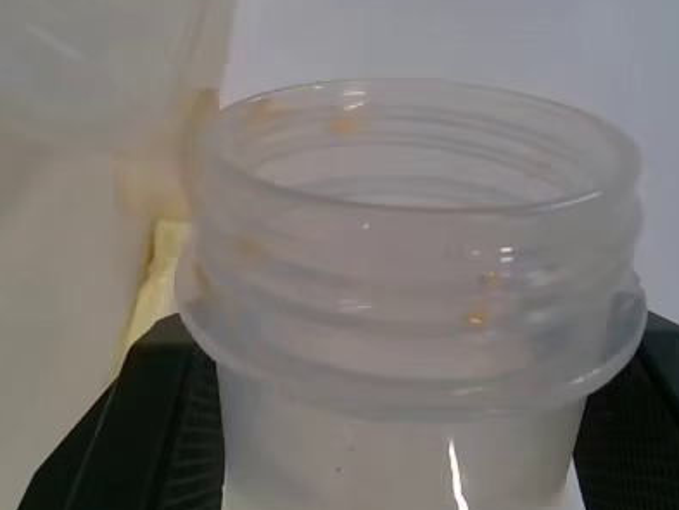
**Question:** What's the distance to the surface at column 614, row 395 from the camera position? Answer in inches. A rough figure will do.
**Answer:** 3 in

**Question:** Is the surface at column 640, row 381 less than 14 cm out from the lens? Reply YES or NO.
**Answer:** YES

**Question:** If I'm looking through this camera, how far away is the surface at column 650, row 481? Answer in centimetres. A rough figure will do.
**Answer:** 7 cm

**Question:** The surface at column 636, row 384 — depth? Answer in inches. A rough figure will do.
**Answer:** 3 in

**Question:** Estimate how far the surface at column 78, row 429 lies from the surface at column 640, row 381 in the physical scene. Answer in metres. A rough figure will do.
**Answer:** 0.06 m

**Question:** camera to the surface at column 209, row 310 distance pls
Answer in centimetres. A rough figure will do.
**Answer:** 7 cm

